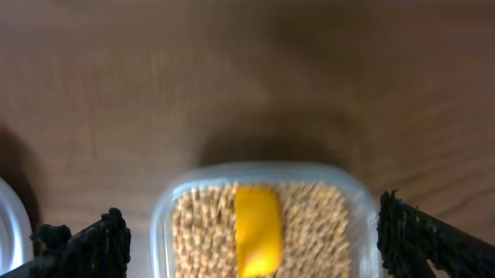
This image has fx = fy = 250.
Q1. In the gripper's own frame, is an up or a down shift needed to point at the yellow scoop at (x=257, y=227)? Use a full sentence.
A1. In the gripper's own frame, pointing straight at the yellow scoop at (x=257, y=227) requires the gripper to move down.

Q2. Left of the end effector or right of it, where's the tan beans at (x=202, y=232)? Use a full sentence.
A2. To grasp the tan beans at (x=202, y=232), the jaws have to slide left.

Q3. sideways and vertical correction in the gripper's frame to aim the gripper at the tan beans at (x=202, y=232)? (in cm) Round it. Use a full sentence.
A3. Aligning the claw with the tan beans at (x=202, y=232) in the gripper frame takes 3 centimeters left and 7 centimeters down.

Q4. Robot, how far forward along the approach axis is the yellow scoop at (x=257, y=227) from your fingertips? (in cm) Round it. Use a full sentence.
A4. Projected onto the approach axis, the distance from the fingertips to the yellow scoop at (x=257, y=227) comes to 5 centimeters.

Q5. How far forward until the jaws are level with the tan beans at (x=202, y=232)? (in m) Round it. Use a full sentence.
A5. The gripper's remaining advance to be level with the tan beans at (x=202, y=232) is 0.07 meters.

